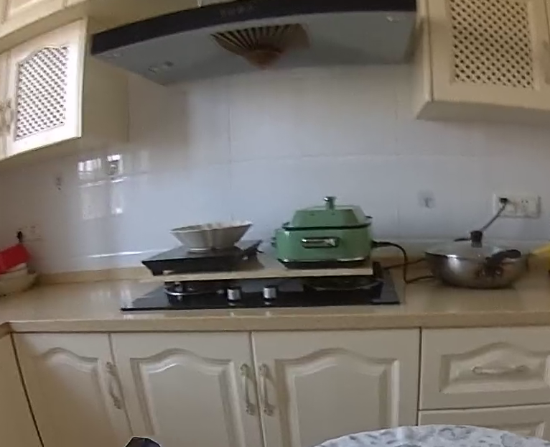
what's the real distance the spot at pixel x=134, y=208 to the spot at pixel x=1, y=210
Report lengths in meters.
approx. 0.70 m
Between the spot at pixel x=1, y=210 and the spot at pixel x=507, y=116, which is at greater depth?
the spot at pixel x=1, y=210
Roughly how far is the spot at pixel x=296, y=90 from the spot at pixel x=507, y=116 in the actual scene, in meters?
approx. 0.72 m
Range to the spot at pixel x=296, y=90, in meters?
approx. 1.56 m
Looking at this photo, what's the depth of the spot at pixel x=3, y=150, in meters?
approx. 1.45 m
How far away from the viewer does the spot at pixel x=90, y=425 sit, in meters?
approx. 1.18 m
How far off is the spot at pixel x=134, y=208 from whoever took this picture, in meters?
approx. 1.69 m
